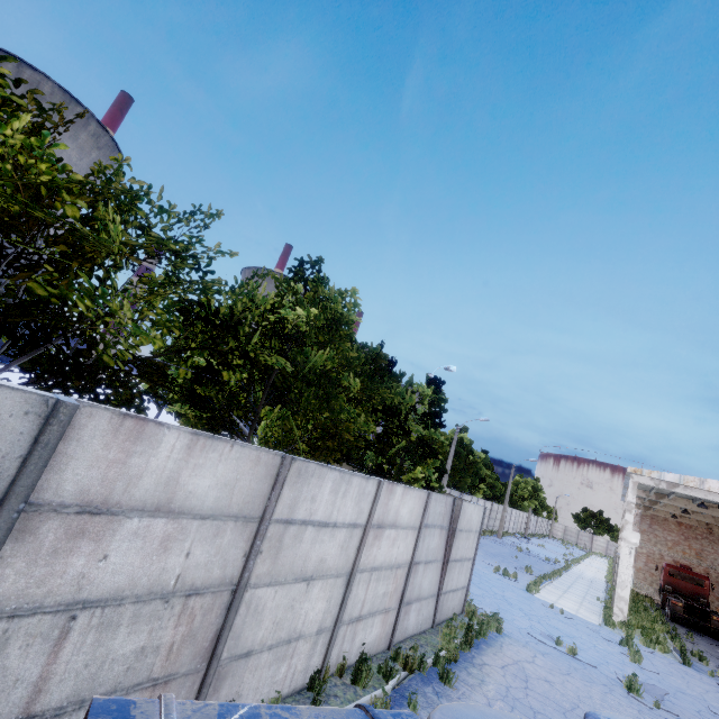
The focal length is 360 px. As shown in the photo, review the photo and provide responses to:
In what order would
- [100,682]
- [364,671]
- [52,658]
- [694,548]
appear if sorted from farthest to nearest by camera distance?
[694,548]
[364,671]
[100,682]
[52,658]

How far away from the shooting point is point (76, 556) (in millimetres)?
3406

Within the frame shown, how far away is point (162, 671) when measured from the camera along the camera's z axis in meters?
4.20

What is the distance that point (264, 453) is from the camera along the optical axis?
5.05 metres

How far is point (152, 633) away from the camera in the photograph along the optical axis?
13.3 ft

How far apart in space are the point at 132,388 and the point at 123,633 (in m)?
2.81

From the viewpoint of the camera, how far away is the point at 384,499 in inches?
306

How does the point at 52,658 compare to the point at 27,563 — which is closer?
the point at 27,563

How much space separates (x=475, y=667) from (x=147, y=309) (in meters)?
11.3

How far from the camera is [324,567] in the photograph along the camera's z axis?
20.7 feet

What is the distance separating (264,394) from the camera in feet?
25.8

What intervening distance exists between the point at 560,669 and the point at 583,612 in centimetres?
1113

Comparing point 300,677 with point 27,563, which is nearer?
point 27,563

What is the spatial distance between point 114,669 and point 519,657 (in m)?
11.6

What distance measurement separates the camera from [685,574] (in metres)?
32.5

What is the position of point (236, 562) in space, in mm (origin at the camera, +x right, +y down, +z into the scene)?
(-1664, 2743, 4863)

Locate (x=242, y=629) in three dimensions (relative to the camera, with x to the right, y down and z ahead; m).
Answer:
(-1.64, 3.78, 5.03)

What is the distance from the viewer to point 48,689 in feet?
11.0

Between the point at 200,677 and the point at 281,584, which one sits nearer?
the point at 200,677

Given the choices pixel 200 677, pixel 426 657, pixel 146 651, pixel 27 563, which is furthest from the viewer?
pixel 426 657

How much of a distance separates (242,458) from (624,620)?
23.8 metres

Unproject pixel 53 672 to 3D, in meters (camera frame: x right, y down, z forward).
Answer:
(-2.86, 2.92, 3.35)

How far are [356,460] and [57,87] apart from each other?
8100 cm
